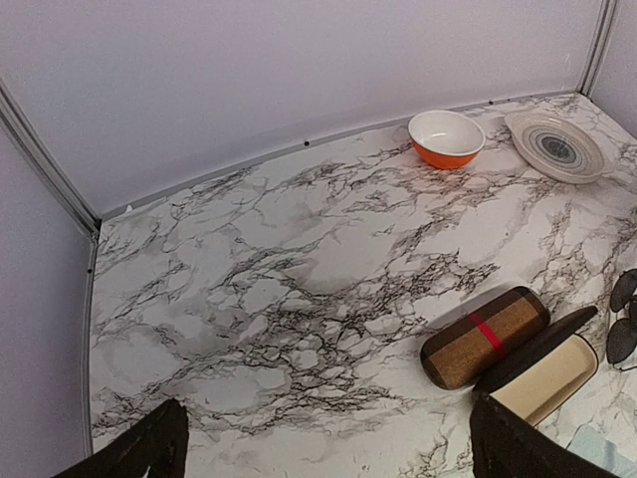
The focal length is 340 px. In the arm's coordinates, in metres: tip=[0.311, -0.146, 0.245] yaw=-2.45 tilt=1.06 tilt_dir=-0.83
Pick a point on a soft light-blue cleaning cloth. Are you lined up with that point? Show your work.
Soft light-blue cleaning cloth: pixel (589, 445)
Spot straight below the gripper: (351, 447)
Error right in the image ≈ 0.257 m
Error up in the image ≈ -0.045 m
Image right, in the arm's axes = (cos(yaw), sin(yaw)) = (cos(-2.45), sin(-2.45)) = (-0.770, -0.638)
Image up, in the arm's axes = (-sin(yaw), cos(yaw)) = (0.638, -0.770)
Move = error right × image right + error up × image up = 0.257 × (-0.770, -0.638) + (-0.045) × (0.638, -0.770) = (-0.227, -0.129) m
Goal = tip + move = (0.311, -0.146) + (-0.227, -0.129) = (0.084, -0.275) m
Distance to move = √((-0.227)² + (-0.129)²) = 0.261 m
Lined up (within 0.02 m)? 0.261 ≥ 0.02, so no
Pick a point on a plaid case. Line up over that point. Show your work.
Plaid case: pixel (481, 339)
Spot straight below the gripper: (351, 447)
Error right in the image ≈ 0.132 m
Error up in the image ≈ 0.088 m
Image right, in the arm's axes = (cos(yaw), sin(yaw)) = (cos(-2.45), sin(-2.45)) = (-0.770, -0.638)
Image up, in the arm's axes = (-sin(yaw), cos(yaw)) = (0.638, -0.770)
Move = error right × image right + error up × image up = 0.132 × (-0.770, -0.638) + 0.088 × (0.638, -0.770) = (-0.045, -0.152) m
Goal = tip + move = (0.311, -0.146) + (-0.045, -0.152) = (0.266, -0.298) m
Distance to move = √((-0.045)² + (-0.152)²) = 0.159 m
Lined up already (within 0.02 m)? 0.159 ≥ 0.02, so no
